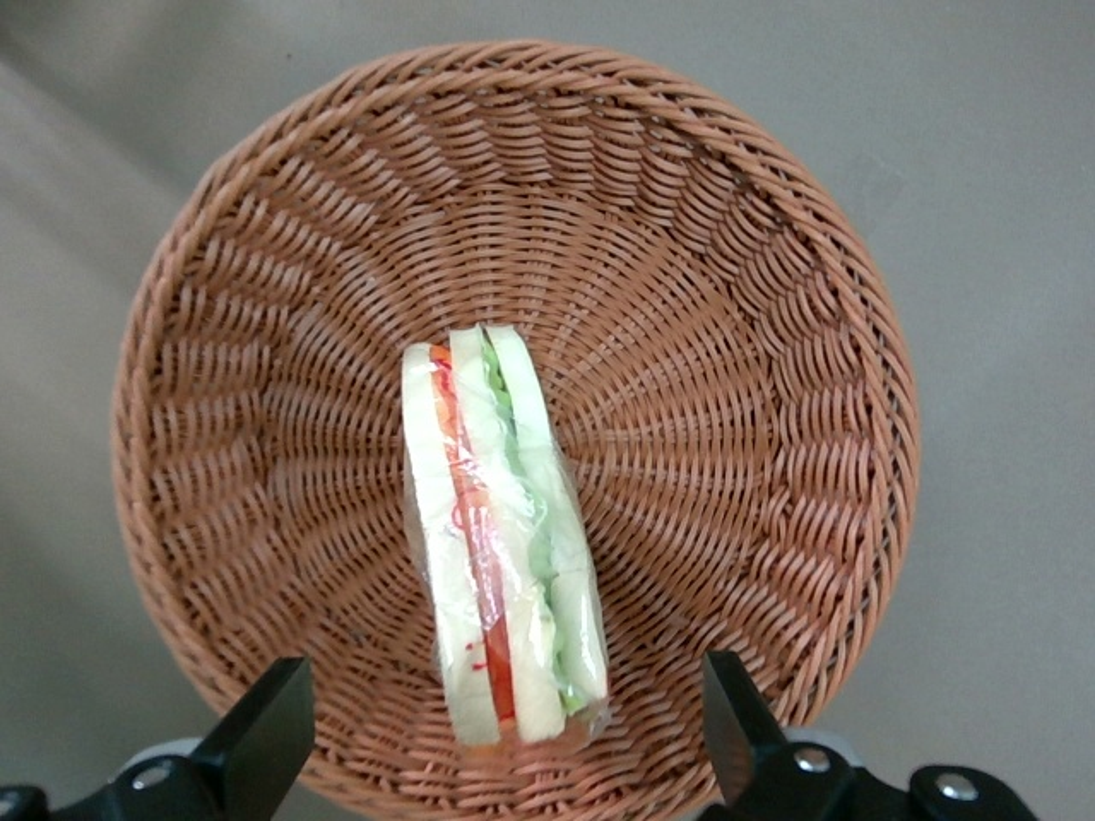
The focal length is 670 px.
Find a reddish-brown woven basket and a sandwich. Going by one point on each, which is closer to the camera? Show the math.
Reddish-brown woven basket: at (565, 192), depth ~ 27.2 cm
Sandwich: at (522, 659), depth ~ 18.2 cm
Comparison: 18.2 < 27.2
Closer to the camera: sandwich
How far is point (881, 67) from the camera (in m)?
0.277
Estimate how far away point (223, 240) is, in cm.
24.4
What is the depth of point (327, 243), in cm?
27.2
